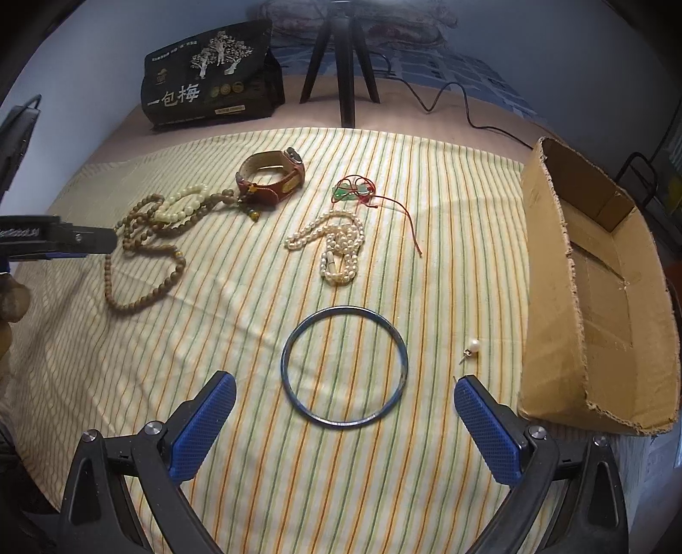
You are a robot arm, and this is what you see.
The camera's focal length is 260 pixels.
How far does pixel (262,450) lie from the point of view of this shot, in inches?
4.5 in
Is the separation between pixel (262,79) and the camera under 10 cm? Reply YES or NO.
NO
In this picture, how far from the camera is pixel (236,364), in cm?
14.0 cm
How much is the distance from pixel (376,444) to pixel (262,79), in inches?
15.4 in
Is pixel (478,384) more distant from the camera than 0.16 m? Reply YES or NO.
NO
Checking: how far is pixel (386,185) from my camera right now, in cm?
21.6 cm
